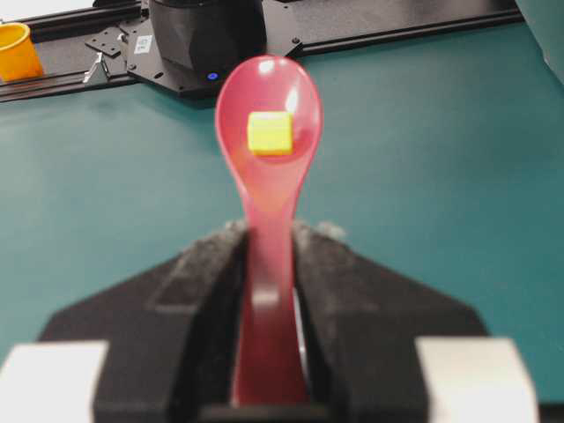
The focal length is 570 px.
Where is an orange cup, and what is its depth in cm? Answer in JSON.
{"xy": [18, 48], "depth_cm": 64.4}
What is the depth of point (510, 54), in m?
0.633
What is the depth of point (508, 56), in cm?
63.1
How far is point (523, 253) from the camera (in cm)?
45.5
